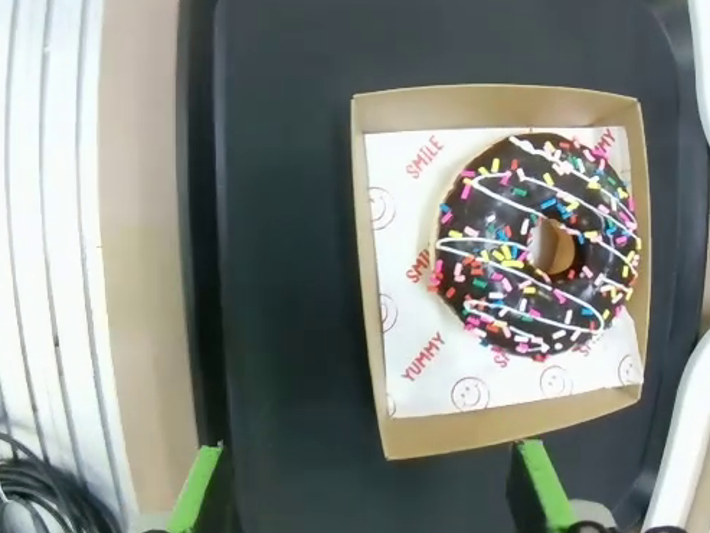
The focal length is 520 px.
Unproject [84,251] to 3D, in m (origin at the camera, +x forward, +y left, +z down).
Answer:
(0.337, 0.193, -0.013)

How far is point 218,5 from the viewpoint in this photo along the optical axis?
0.20 meters

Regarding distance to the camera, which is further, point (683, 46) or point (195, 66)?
point (683, 46)

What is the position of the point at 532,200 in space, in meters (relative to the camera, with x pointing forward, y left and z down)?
(0.186, -0.066, -0.025)

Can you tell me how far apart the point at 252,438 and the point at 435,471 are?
9.2 centimetres

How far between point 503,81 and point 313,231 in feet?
0.36

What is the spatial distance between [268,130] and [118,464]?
0.985 ft

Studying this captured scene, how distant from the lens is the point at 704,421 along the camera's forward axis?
0.877 feet

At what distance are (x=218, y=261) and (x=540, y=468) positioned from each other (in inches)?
5.95

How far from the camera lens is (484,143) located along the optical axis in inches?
8.22

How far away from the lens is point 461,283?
19.6 centimetres

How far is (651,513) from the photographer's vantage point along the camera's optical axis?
0.832 ft

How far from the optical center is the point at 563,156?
0.19 m

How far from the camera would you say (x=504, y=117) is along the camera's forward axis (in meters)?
0.20

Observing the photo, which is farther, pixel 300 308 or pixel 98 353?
pixel 98 353

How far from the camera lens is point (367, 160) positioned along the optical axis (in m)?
0.21

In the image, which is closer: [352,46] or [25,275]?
[352,46]
